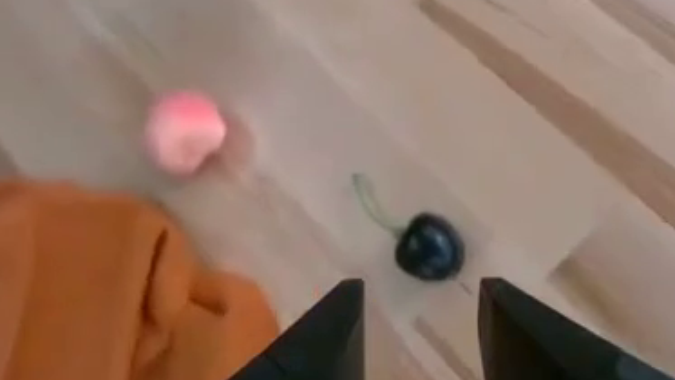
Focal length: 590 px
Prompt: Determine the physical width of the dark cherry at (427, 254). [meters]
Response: My estimate is 0.024 meters.

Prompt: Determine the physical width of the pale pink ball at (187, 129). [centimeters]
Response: It's about 3.2 centimeters across.

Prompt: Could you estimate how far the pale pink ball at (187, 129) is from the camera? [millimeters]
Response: 232 millimeters or so.

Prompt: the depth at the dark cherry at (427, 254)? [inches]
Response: It's 8.1 inches away.

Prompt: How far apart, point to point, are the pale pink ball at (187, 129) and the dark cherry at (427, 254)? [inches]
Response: 4.2 inches

